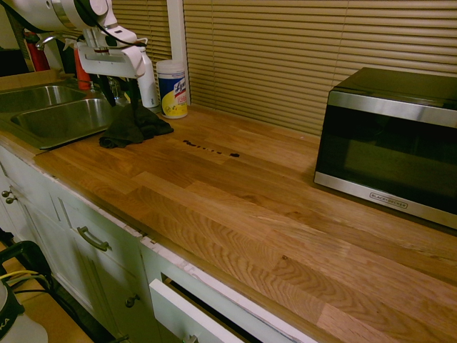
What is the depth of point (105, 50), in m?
0.714
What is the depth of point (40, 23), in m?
0.592
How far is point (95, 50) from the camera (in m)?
0.720
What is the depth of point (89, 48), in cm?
74.1
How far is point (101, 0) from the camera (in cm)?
61.1
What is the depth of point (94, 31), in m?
0.676
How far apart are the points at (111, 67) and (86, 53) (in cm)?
8.6
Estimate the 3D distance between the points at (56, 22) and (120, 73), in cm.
17.9
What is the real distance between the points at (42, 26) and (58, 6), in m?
0.068
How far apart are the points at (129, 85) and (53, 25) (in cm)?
20.9
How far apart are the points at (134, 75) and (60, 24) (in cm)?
18.4
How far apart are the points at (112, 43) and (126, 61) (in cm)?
5.1
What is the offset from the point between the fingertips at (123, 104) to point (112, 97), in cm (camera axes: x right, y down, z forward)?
-3.6, -2.3, 0.6
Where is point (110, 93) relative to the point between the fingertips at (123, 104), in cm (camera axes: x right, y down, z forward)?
-3.8, -3.3, -0.4
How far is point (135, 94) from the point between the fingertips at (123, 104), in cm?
6.5
